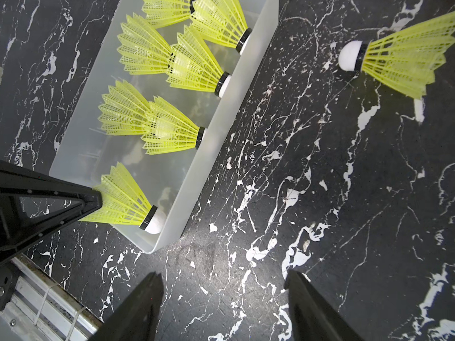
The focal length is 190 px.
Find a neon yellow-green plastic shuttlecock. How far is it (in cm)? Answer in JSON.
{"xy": [144, 50], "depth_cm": 22.0}
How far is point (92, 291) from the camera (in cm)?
27.7
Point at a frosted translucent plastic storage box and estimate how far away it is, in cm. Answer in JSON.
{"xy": [171, 176], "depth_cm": 25.4}
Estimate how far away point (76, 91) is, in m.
0.312
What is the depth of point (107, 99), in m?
0.215
